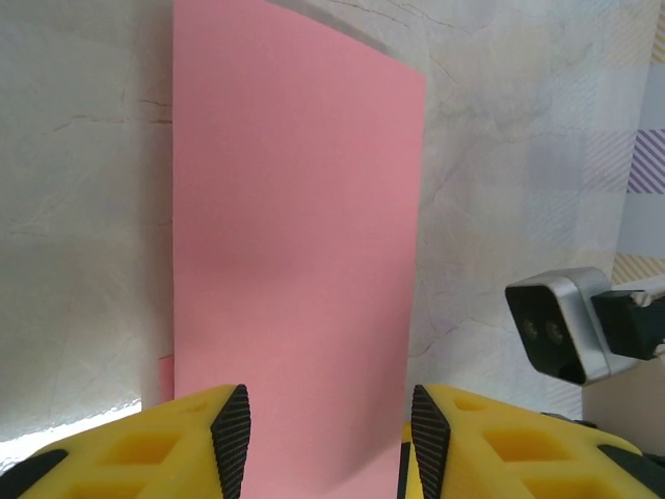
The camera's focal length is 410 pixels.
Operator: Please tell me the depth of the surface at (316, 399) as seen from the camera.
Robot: About 152 millimetres
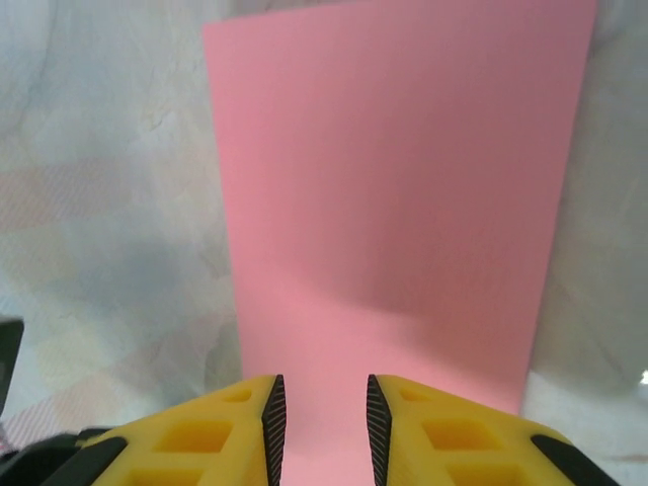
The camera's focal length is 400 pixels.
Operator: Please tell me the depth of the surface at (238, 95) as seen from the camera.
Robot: About 124 millimetres
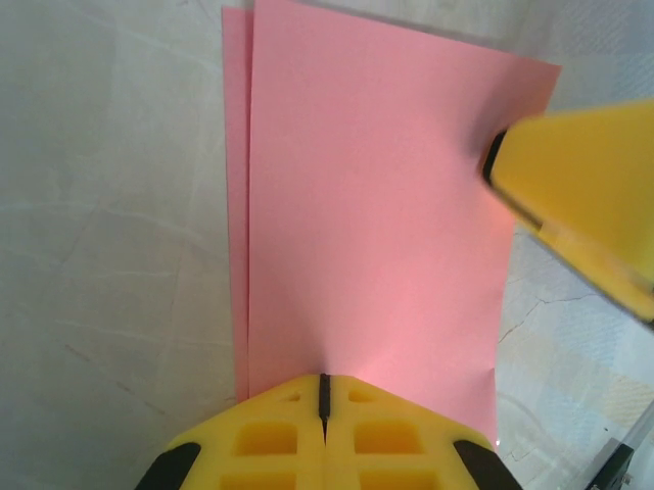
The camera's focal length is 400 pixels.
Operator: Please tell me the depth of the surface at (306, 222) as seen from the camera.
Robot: About 77 millimetres
